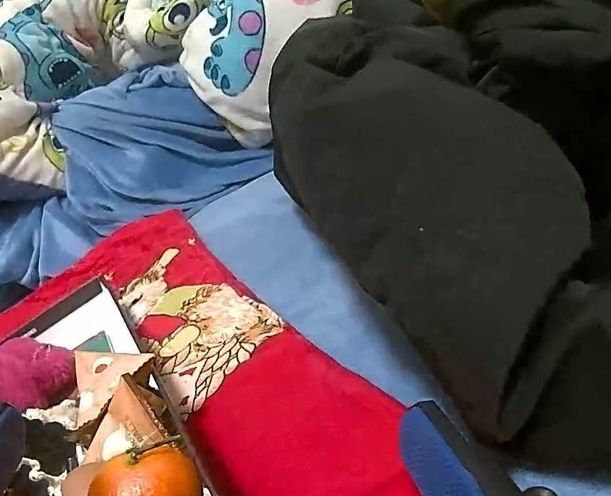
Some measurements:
- estimated depth of the surface at 64,249: 64.2 cm
- the surface at 101,332 camera depth: 33.4 cm
- less depth (the surface at 70,238 vs the surface at 369,360): The surface at 369,360
- which nearer the surface at 160,116 vs the surface at 137,397: The surface at 137,397
- estimated depth of the surface at 277,481: 15.9 cm
